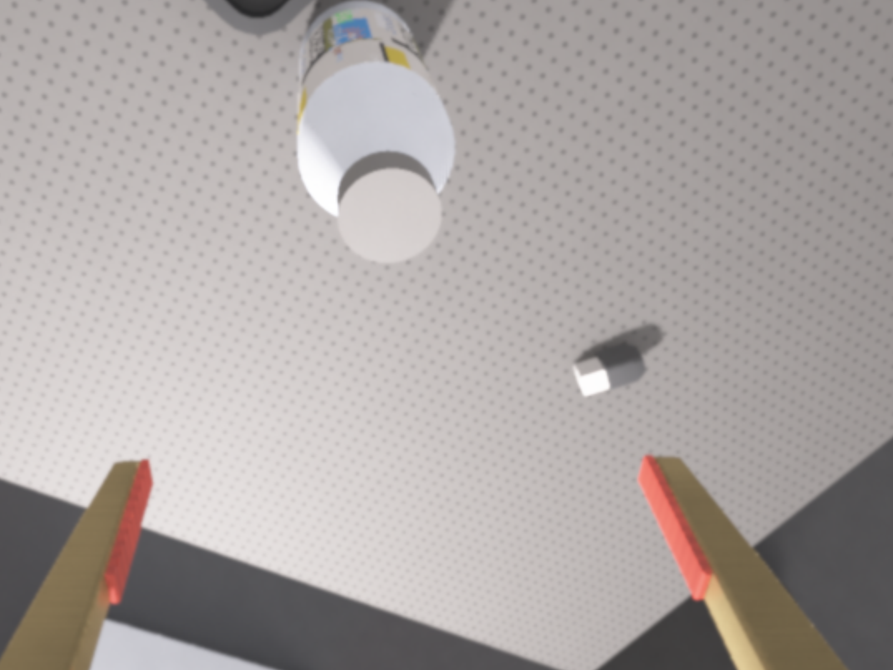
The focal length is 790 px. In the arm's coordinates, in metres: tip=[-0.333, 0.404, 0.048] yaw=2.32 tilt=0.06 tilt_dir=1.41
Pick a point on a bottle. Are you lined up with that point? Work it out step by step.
Bottle: pixel (373, 132)
Spot straight below the gripper: (363, 236)
Error right in the picture ≈ 0.004 m
Error up in the picture ≈ 0.022 m
Picture right, in the arm's axes = (cos(yaw), sin(yaw)) = (cos(2.32), sin(2.32)) = (-0.681, 0.732)
Picture up, in the arm's axes = (-sin(yaw), cos(yaw)) = (-0.732, -0.681)
Move = error right * picture right + error up * picture up = 0.004 * (-0.681, 0.732) + 0.022 * (-0.732, -0.681) = (-0.019, -0.012) m
Goal = tip + move = (-0.333, 0.404) + (-0.019, -0.012) = (-0.352, 0.392) m
Length of the move = sqrt((-0.019)^2 + (-0.012)^2) = 0.022 m
Lined up (within 0.02 m)? 0.022 >= 0.02, so no
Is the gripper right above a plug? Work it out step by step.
Plug: pixel (611, 368)
Spot straight below the gripper: (363, 236)
Error right in the picture ≈ 0.147 m
Error up in the picture ≈ -0.160 m
Picture right, in the arm's axes = (cos(yaw), sin(yaw)) = (cos(2.32), sin(2.32)) = (-0.681, 0.732)
Picture up, in the arm's axes = (-sin(yaw), cos(yaw)) = (-0.732, -0.681)
Move = error right * picture right + error up * picture up = 0.147 * (-0.681, 0.732) + (-0.160) * (-0.732, -0.681) = (0.017, 0.217) m
Goal = tip + move = (-0.333, 0.404) + (0.017, 0.217) = (-0.316, 0.621) m
Length of the move = sqrt(0.017^2 + 0.217^2) = 0.218 m
Lined up (within 0.02 m)? 0.218 >= 0.02, so no
